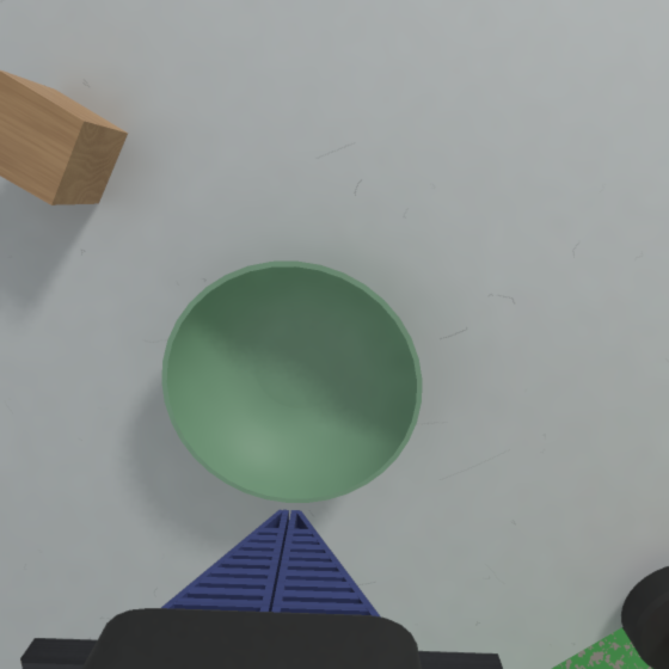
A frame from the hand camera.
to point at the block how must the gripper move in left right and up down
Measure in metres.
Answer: left by 0.124 / up by 0.132
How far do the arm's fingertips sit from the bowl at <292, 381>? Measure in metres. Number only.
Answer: 0.148
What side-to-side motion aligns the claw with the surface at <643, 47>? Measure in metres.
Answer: right by 0.176
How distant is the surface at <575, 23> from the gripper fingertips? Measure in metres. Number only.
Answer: 0.280
